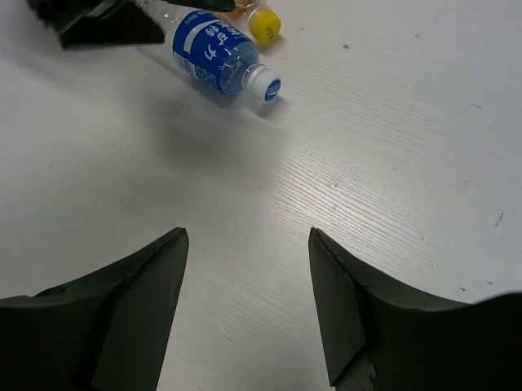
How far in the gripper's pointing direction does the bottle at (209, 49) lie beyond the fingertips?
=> Approximately 226 mm
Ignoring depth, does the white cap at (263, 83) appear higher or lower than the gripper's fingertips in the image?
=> Higher
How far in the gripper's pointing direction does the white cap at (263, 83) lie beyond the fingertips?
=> Approximately 205 mm
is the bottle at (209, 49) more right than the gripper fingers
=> No
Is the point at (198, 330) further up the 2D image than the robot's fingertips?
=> No
